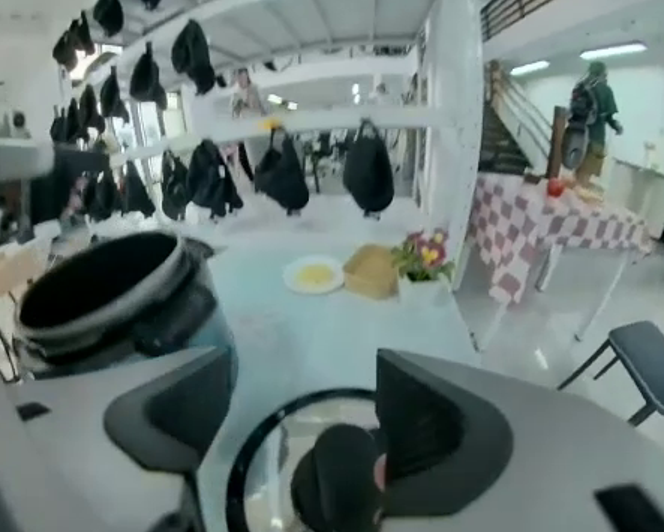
[INFO] depth at the surface at (221, 164) (m): 0.64
[INFO] distance between the surface at (495, 224) and the surface at (339, 36) (m): 1.14
[INFO] the surface at (147, 240) distance to camera (m): 0.26
[INFO] the surface at (272, 53) camera depth (m): 0.86
[INFO] sensor-to-surface at (495, 224) distance (m): 0.93
[INFO] the surface at (468, 149) / the surface at (147, 240) distance (m): 0.78
